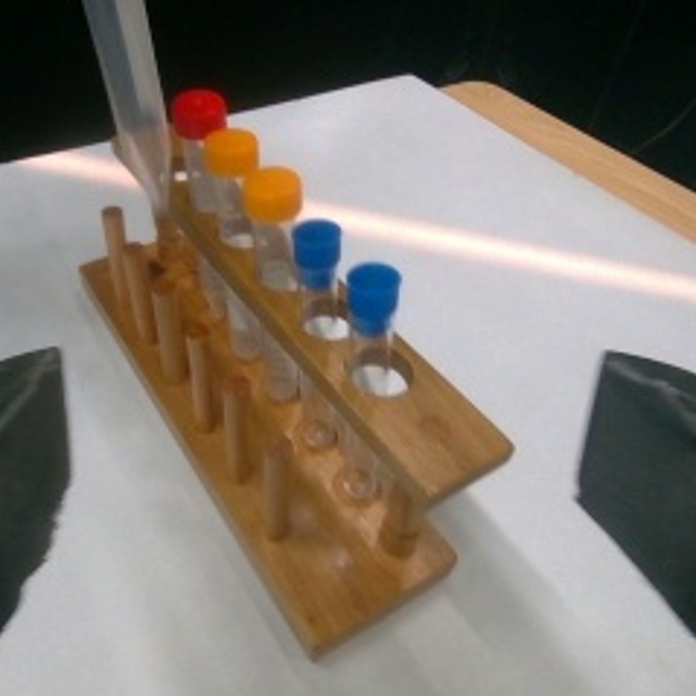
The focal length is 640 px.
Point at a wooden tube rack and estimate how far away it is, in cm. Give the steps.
Position in the image: (350, 560)
Endpoints: (208, 217), (430, 583)
Apparent size = sqrt((430 - 208)^2 + (583 - 217)^2) = 428 px
True size ≈ 17.1 cm
Depth = focal length * true size / apparent size = 640 * 17.1 / 428 = 25.6 cm
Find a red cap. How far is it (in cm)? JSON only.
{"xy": [199, 109], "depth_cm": 24.4}
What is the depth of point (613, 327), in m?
0.36
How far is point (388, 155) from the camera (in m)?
0.49
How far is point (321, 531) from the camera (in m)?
0.25
